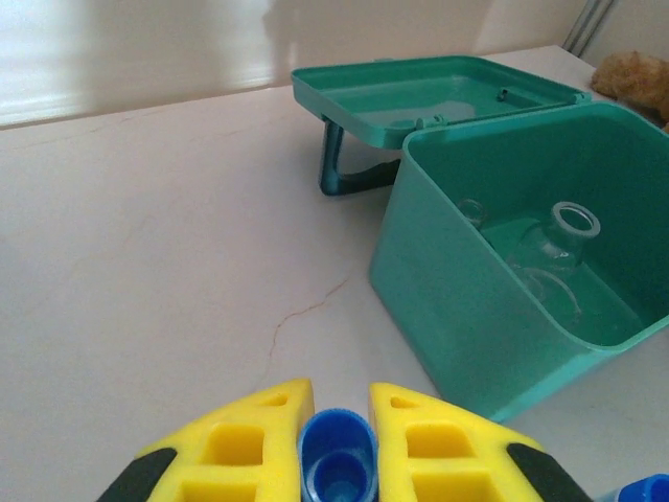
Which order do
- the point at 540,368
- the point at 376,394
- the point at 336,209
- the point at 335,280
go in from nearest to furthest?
the point at 376,394 < the point at 540,368 < the point at 335,280 < the point at 336,209

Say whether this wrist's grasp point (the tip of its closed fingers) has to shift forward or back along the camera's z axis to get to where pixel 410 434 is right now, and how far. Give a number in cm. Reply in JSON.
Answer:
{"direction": "back", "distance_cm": 2.5}

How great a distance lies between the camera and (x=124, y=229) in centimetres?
32.4

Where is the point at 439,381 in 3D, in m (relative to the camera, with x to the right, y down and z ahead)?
(0.068, 0.085, 0.268)

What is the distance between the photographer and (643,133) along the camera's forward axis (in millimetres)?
309

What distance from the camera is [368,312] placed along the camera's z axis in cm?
30.8

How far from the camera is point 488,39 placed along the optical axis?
2.121ft

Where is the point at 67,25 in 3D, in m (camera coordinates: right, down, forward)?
(-0.232, -0.194, 0.352)

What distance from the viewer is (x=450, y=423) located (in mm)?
71

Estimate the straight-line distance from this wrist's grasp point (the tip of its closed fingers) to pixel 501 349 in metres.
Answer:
0.138

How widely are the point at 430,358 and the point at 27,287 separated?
0.912 feet

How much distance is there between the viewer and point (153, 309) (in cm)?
28.3

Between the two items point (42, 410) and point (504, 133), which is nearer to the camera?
point (42, 410)

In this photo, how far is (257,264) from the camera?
32.1cm

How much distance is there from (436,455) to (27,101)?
1.516 ft

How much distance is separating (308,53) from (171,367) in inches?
15.77

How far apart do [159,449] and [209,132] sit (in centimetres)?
39.8

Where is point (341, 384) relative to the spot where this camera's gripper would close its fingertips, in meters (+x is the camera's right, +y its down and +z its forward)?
(0.002, 0.053, 0.176)

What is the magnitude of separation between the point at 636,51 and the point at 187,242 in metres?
0.680

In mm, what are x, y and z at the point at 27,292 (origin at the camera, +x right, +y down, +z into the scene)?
(-209, 29, 277)

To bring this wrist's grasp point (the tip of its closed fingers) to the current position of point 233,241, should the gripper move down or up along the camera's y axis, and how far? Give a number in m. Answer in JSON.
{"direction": "up", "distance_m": 0.042}

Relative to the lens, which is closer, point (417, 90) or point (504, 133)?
point (504, 133)

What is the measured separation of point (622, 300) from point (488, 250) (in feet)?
0.790

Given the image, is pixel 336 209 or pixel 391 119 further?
pixel 336 209

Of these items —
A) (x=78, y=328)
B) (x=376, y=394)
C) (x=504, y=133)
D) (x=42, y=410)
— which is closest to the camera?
(x=376, y=394)

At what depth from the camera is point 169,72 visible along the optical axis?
427 millimetres

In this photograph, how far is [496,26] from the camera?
635mm
